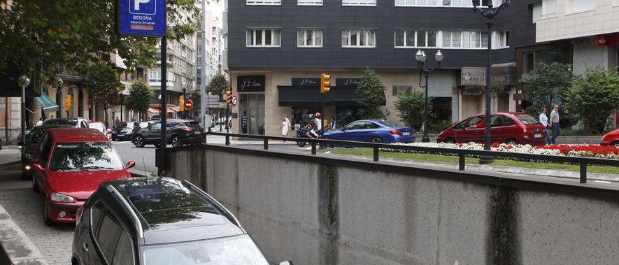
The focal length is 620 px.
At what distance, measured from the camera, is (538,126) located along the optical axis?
2161cm

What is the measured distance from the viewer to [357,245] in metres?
8.54

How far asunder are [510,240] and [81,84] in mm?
54143

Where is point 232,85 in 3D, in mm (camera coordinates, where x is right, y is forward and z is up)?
(-5790, 46434, 3522)

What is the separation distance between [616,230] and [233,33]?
40.1 m

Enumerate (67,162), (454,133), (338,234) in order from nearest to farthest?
(338,234) → (67,162) → (454,133)

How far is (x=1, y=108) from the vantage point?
124ft

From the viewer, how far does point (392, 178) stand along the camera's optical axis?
789 cm

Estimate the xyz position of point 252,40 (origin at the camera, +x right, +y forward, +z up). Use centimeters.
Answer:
(-410, 4412, 659)

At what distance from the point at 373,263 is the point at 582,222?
128 inches

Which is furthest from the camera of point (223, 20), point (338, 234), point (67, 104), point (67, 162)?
point (223, 20)

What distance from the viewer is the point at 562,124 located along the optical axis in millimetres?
35226

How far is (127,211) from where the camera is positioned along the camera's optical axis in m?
5.77

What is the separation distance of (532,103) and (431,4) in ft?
39.4

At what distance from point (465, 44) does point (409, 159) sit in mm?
32516

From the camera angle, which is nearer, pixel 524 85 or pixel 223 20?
pixel 524 85

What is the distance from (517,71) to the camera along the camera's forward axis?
140 ft

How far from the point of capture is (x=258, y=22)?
1723 inches

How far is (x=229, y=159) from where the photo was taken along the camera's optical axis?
12.3 meters

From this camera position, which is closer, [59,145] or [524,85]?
[59,145]

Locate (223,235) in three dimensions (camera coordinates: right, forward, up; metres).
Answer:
(-0.79, 5.65, -0.94)

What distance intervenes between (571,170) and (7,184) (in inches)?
528
